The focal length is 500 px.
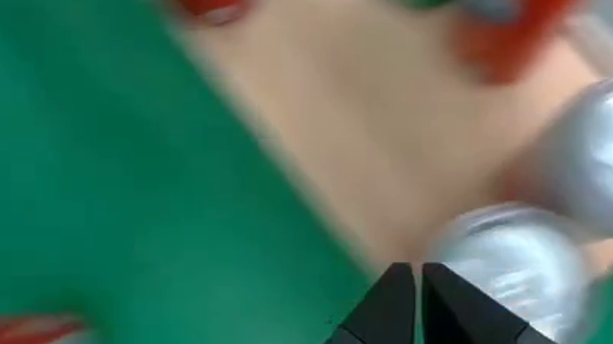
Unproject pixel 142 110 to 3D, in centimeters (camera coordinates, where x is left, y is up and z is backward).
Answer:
(11.4, 4.3, -38.1)

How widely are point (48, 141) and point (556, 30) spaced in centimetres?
34.0

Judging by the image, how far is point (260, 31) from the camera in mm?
337

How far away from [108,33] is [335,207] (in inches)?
8.75

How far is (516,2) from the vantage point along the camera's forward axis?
22.2 cm

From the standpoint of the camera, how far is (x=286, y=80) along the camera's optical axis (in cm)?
32.8

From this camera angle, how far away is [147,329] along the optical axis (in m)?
0.346

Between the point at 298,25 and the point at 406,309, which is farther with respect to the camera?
the point at 298,25

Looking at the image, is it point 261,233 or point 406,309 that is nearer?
point 406,309

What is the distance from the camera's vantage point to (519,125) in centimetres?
30.3

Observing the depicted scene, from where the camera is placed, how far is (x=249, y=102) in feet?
1.076

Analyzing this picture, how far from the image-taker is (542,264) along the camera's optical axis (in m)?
0.167

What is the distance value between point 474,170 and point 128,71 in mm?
256

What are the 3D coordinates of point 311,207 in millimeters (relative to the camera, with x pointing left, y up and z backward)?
(-4, -25, -352)

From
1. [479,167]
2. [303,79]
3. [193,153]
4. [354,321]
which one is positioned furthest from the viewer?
[193,153]

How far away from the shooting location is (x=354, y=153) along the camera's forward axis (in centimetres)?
31.2

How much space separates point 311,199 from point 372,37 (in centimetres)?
11.6

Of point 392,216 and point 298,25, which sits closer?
point 392,216

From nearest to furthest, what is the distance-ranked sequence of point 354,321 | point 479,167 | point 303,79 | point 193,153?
point 354,321 < point 479,167 < point 303,79 < point 193,153

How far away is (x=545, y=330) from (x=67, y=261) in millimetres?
316

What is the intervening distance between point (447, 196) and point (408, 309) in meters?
0.230

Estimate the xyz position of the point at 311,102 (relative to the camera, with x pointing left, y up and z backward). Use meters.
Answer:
(-0.004, 0.043, -0.322)

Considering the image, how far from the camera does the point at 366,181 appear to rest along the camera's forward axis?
1.007 feet
